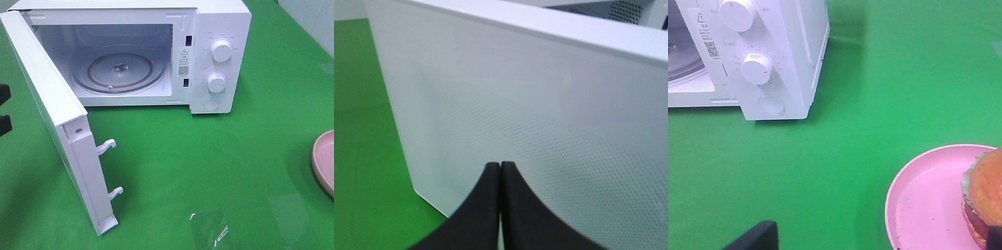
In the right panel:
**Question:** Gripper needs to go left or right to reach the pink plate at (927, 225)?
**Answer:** right

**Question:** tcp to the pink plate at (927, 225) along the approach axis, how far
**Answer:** roughly 23.9 centimeters

